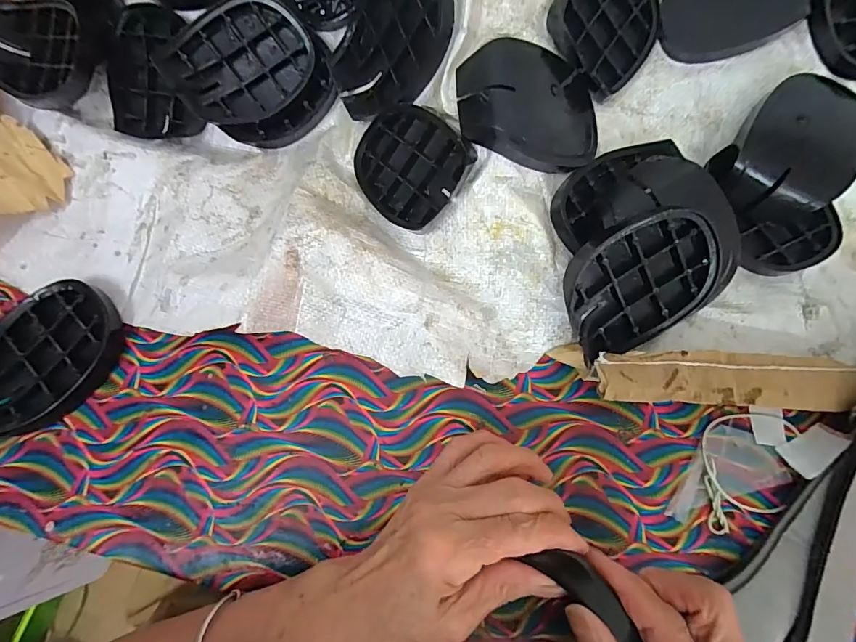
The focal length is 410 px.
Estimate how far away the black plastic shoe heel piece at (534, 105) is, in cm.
31.8
